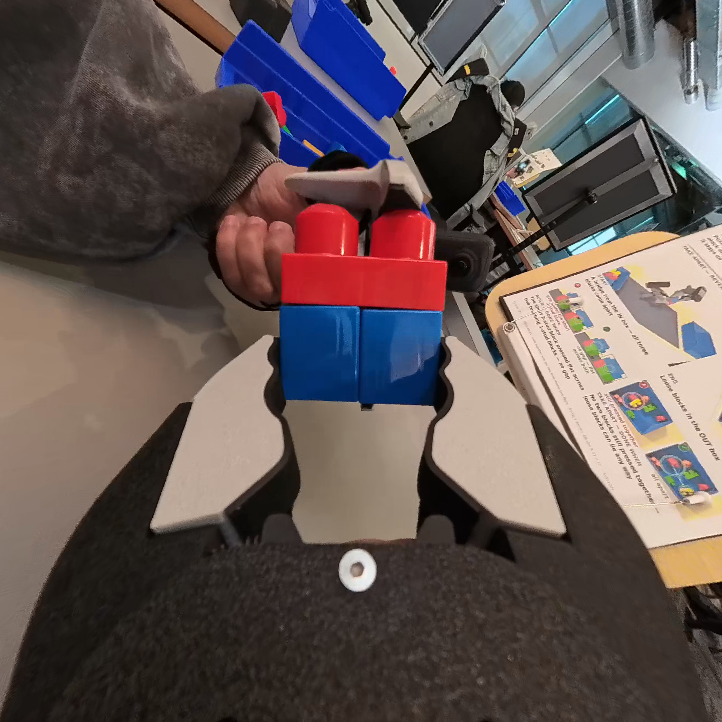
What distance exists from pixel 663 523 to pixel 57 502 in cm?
44.7

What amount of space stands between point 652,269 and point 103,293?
537 mm

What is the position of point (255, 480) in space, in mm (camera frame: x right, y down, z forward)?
(-23, 27, 67)

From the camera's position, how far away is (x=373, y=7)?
3.602m

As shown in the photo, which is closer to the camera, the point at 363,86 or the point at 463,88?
the point at 363,86

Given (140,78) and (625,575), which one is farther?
(140,78)

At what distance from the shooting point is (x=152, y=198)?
0.602ft

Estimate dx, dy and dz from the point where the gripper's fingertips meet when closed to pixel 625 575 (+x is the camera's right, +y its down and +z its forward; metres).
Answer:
(0.046, 0.047, -0.091)

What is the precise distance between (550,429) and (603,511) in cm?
2.3

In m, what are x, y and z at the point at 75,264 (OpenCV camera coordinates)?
(-0.197, -0.067, 0.208)

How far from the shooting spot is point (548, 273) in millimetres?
385

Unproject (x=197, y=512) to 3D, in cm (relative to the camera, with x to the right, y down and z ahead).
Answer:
(-3.3, 3.1, 6.1)

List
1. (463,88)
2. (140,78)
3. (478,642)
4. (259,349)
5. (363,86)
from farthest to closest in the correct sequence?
(463,88)
(363,86)
(140,78)
(259,349)
(478,642)

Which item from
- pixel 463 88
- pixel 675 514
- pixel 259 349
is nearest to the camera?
pixel 259 349

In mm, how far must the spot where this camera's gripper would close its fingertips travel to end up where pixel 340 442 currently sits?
170

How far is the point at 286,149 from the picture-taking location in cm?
29.3

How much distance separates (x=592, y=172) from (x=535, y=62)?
590.7cm

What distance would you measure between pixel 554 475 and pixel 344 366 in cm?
7.5

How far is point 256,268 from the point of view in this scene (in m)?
0.194

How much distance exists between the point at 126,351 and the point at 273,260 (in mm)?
119

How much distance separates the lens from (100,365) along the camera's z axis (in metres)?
0.191

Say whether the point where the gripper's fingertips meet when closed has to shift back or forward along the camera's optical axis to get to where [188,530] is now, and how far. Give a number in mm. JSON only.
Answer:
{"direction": "back", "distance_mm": 85}

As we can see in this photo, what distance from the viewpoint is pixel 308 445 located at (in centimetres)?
26.3

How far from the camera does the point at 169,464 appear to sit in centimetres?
7.1

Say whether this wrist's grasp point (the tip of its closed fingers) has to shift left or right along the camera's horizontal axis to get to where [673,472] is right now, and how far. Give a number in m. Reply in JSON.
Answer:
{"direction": "right", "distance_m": 0.291}

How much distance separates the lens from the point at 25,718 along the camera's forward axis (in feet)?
0.126
